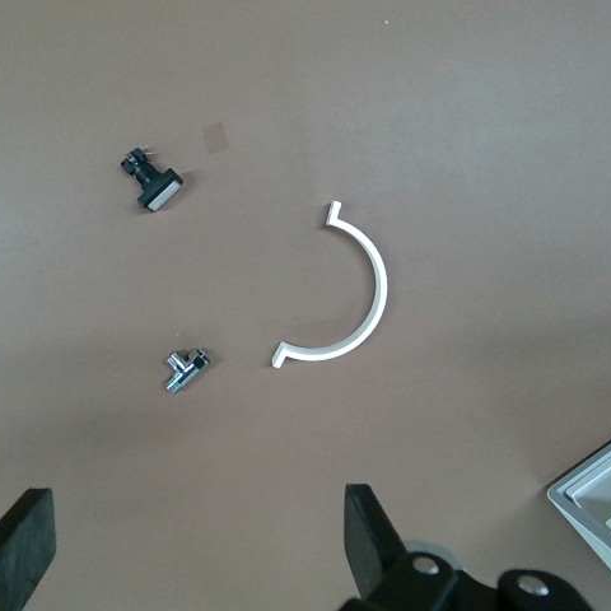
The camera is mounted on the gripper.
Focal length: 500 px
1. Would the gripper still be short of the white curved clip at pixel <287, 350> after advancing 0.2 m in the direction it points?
Yes
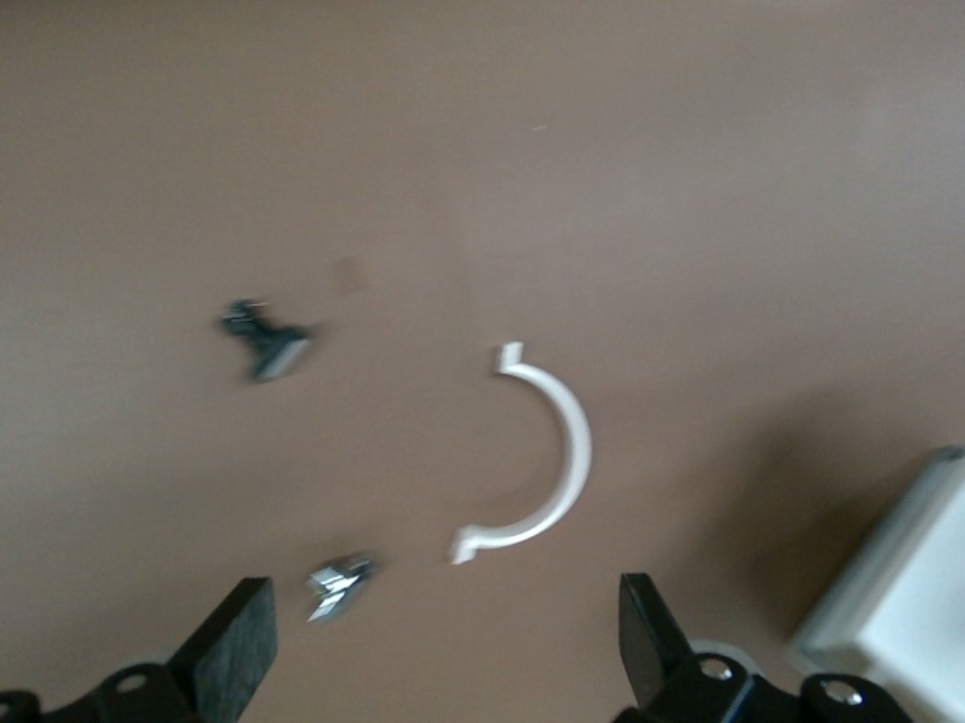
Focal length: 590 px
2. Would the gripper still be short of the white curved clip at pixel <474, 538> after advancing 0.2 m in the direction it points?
Yes
